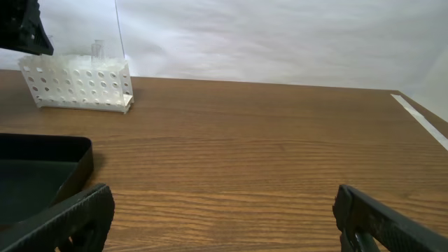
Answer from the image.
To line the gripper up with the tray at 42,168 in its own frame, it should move 26.1 centimeters left and 13.1 centimeters down.
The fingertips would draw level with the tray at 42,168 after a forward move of 18.1 centimeters.
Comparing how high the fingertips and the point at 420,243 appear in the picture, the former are higher.
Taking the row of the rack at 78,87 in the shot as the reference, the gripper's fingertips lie below it.
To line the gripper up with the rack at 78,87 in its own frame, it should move 27.8 centimeters left and 6.1 centimeters down.
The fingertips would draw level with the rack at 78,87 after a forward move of 33.5 centimeters.
